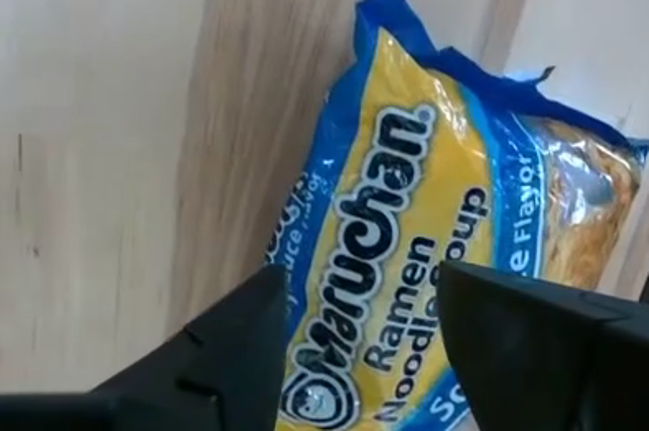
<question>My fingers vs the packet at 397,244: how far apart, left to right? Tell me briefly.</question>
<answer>About 1.1 cm to the right, I think.</answer>
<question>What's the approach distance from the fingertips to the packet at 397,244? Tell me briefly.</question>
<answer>Around 2.8 cm forward.</answer>
